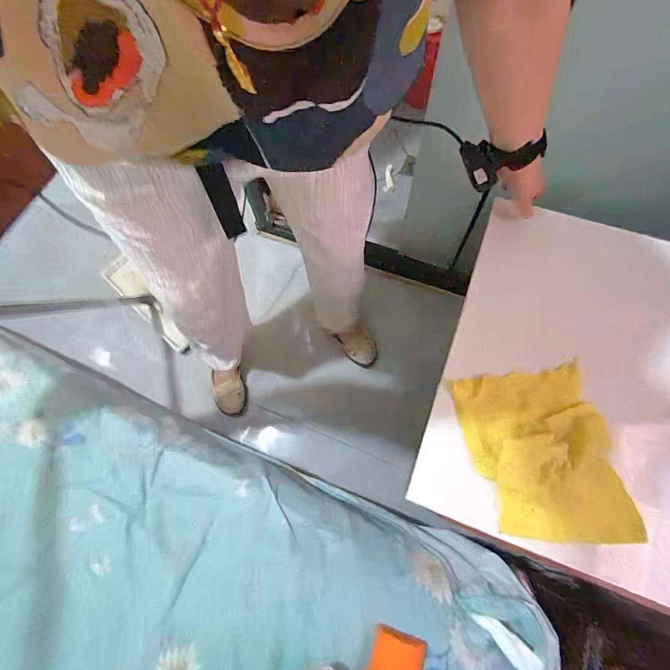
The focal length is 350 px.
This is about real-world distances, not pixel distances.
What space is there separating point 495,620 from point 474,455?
0.816 ft

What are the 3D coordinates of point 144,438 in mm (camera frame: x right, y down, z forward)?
(-355, 194, 662)

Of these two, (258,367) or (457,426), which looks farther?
(258,367)

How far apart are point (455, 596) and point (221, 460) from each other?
1.501 ft

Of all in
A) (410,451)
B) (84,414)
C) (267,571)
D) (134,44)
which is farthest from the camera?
(410,451)

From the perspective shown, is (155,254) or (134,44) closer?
(134,44)

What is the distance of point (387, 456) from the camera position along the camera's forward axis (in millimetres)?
1027

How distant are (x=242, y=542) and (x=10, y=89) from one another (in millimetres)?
608

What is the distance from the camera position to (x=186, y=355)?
1.13 m

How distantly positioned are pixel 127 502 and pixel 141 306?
2.417 feet

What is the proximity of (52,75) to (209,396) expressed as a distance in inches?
41.74

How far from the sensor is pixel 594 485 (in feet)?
1.48

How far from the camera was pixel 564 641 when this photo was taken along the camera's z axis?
1.521ft

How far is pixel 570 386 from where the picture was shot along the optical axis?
50.8 centimetres

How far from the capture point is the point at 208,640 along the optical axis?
1.662ft

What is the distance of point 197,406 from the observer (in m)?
1.14

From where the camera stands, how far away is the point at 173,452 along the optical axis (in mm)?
649

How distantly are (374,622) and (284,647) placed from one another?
0.437ft

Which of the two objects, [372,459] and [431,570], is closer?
[431,570]

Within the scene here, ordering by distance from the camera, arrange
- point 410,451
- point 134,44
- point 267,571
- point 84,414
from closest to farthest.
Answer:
point 134,44 → point 267,571 → point 84,414 → point 410,451

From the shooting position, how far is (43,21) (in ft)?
0.53

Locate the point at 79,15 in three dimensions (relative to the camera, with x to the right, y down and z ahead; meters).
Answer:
(-0.114, -0.142, 0.165)

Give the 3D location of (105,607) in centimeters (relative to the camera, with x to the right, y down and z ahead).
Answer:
(-35.2, 41.9, 53.5)
